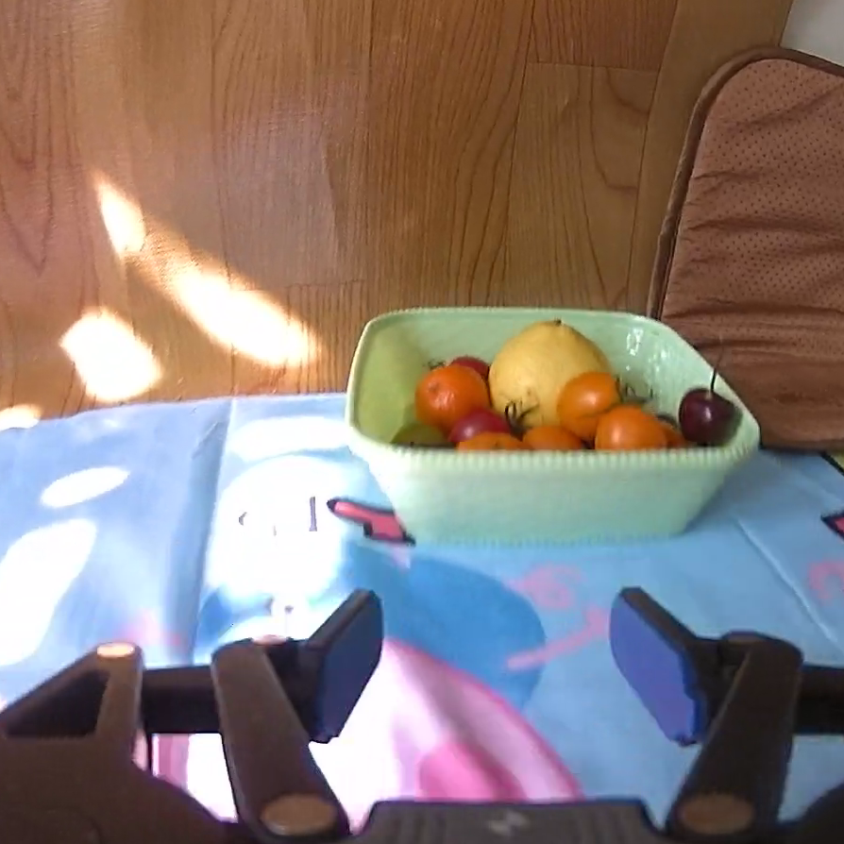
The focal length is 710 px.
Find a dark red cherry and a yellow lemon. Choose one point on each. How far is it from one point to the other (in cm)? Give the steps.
Dark red cherry: pixel (700, 414), depth ≈ 29.4 cm
Yellow lemon: pixel (547, 358), depth ≈ 33.4 cm
Gap across the image ≈ 7.0 cm
Depth gap = 33.4 - 29.4 = 4.0 cm
Total distance = √(gap across the image² + depth gap²) = √(7.0² + 4.0²) = 8.1 cm
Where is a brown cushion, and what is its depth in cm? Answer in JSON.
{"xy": [837, 244], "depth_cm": 47.1}
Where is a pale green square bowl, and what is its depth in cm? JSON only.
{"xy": [547, 496], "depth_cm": 26.9}
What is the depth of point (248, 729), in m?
0.07
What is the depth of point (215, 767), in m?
0.18
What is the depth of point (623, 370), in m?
0.40
